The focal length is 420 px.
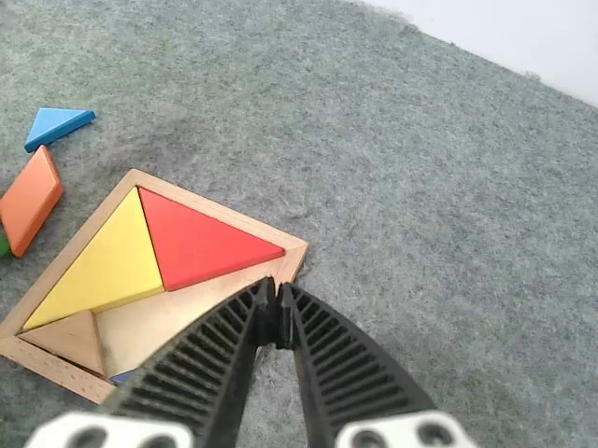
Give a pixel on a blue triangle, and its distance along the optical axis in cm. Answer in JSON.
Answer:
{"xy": [57, 125], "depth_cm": 27.2}

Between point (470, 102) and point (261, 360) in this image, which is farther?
point (470, 102)

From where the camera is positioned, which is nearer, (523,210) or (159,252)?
(159,252)

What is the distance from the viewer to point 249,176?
0.279 m

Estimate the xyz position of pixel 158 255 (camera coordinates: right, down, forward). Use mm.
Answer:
(-84, 17, 235)

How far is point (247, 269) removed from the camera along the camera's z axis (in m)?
0.243

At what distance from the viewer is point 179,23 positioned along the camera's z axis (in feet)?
1.136

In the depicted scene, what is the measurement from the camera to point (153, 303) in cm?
22.8

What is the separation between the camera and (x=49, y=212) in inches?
9.86

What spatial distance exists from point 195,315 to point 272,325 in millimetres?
116

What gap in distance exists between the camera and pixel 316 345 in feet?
0.335

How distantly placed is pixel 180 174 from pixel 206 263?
72 mm

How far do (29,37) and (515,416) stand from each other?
1.364 feet

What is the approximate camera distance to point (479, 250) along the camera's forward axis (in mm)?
272

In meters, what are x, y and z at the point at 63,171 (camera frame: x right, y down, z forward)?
(-0.154, -0.034, 0.266)

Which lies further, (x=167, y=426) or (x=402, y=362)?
(x=402, y=362)

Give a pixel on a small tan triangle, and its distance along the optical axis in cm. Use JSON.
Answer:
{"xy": [70, 338], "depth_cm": 20.9}

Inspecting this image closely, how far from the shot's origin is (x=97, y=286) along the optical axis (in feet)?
0.732

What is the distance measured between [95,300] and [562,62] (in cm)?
38.2
